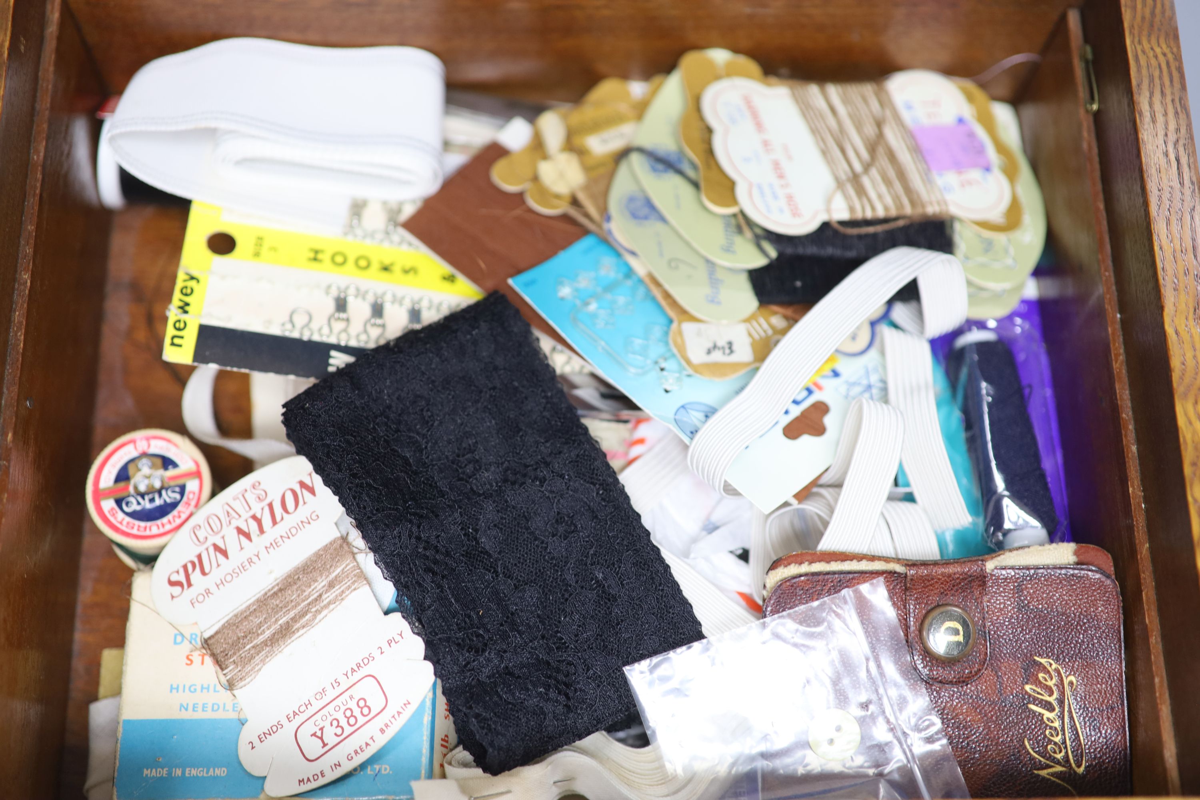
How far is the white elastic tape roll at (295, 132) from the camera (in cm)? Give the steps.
Endpoints: (105, 124), (442, 143)
Physical size ≈ 9.5 cm
Size in the image = sqrt((442 - 105)^2 + (143 - 124)^2) = 338 px
Focal length ≈ 1610 px
Distance = focal length * physical size / size in the image = 1610 * 9.5 / 338 = 45.3 cm
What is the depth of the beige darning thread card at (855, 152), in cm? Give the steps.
Endpoints: (714, 156), (994, 144)
Physical size ≈ 8.0 cm
Size in the image = sqrt((994 - 714)^2 + (156 - 144)^2) = 280 px
Distance = focal length * physical size / size in the image = 1610 * 8.0 / 280 = 46.0 cm
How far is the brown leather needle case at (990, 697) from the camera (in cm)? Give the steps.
Endpoints: (765, 617), (1121, 617)
Physical size ≈ 8.9 cm
Size in the image = 1121 - 765 = 356 px
Distance = focal length * physical size / size in the image = 1610 * 8.9 / 356 = 40.2 cm
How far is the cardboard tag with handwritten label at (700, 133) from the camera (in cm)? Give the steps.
Endpoints: (739, 54), (709, 209)
Physical size ≈ 4.5 cm
Size in the image = sqrt((739 - 709)^2 + (209 - 54)^2) = 158 px
Distance = focal length * physical size / size in the image = 1610 * 4.5 / 158 = 45.9 cm
